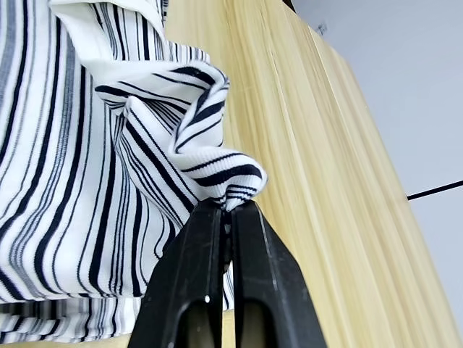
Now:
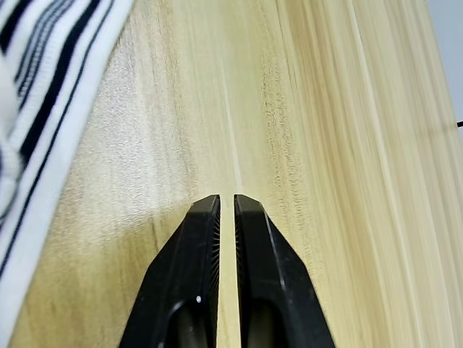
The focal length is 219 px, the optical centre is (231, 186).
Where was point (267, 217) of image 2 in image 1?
on the gripper
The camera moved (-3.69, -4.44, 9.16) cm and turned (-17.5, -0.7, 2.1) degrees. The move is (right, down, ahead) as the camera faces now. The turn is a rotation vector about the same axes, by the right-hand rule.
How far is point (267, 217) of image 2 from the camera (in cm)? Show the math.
Same point in image 1: it moves with the camera, so can't triangulate
Estimated depth: about 7.6 cm
